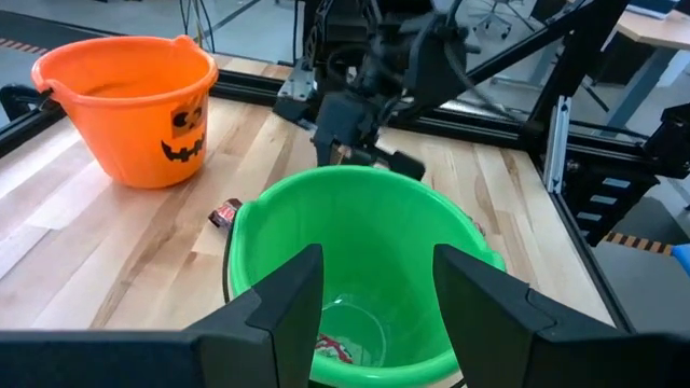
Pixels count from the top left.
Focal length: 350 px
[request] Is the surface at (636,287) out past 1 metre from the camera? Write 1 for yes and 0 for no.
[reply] 1
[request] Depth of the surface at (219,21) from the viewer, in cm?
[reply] About 327.2 centimetres
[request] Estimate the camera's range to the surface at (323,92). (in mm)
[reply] About 579 millimetres
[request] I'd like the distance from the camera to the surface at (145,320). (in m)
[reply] About 0.298 metres
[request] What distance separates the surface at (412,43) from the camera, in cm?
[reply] About 31.0 centimetres
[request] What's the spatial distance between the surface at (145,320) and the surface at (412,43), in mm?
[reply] About 336 millimetres
